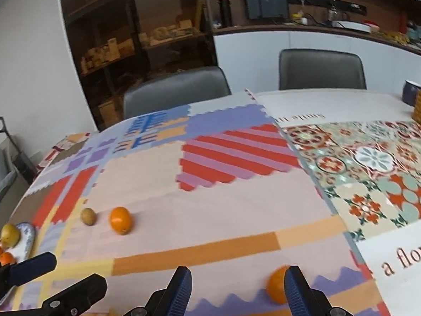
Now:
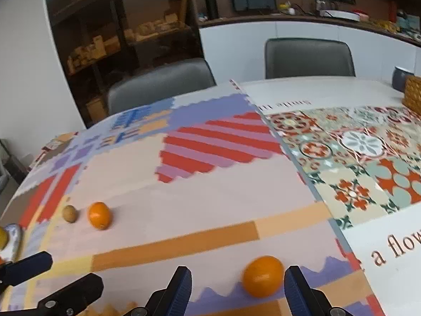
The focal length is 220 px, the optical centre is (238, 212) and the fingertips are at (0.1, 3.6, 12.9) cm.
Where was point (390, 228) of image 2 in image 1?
[399, 241]
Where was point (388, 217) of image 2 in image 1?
[397, 230]
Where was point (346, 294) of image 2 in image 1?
[359, 301]
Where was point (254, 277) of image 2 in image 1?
[278, 284]
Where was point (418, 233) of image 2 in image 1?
out of view
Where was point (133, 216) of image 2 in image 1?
[155, 222]
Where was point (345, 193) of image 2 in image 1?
[359, 207]
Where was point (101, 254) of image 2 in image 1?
[123, 258]
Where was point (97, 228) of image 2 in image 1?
[118, 232]
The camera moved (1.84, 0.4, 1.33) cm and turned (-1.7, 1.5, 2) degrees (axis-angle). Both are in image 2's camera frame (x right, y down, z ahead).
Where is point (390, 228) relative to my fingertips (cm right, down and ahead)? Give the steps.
In image 1: (399, 241)
Lens distortion: too large to triangulate
Depth by eye ≈ 19.3 cm
Right of the camera ≈ 16.2 cm
Down from the camera ≈ 1.7 cm
From the fingertips = (right, down, depth) − fingertips = (16.2, 1.7, 19.3) − (0.1, 3.6, 12.9) = (16.1, -1.9, 6.4) cm
Between the fingers? no
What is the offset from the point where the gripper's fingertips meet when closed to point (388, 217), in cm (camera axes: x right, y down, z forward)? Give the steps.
In image 1: (397, 230)
Lens distortion: too large to triangulate
Depth by eye ≈ 20.3 cm
Right of the camera ≈ 16.8 cm
Down from the camera ≈ 0.5 cm
From the fingertips = (right, down, depth) − fingertips = (16.8, 0.5, 20.3) − (0.1, 3.6, 12.9) = (16.7, -3.1, 7.4) cm
Between the fingers? no
